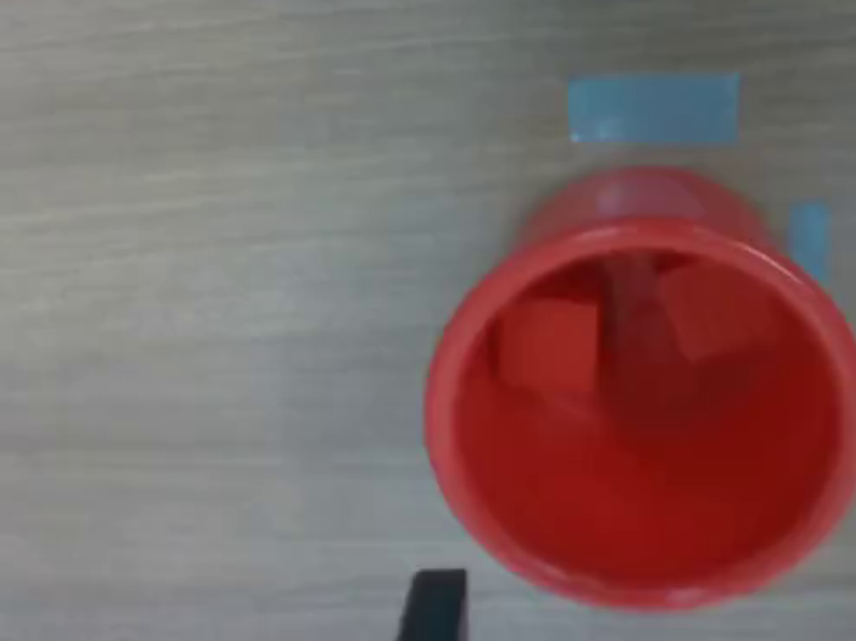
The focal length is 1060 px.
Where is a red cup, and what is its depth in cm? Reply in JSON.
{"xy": [648, 397], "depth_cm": 29.8}
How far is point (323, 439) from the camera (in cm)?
31.8
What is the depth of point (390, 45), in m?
0.27
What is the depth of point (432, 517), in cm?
32.5
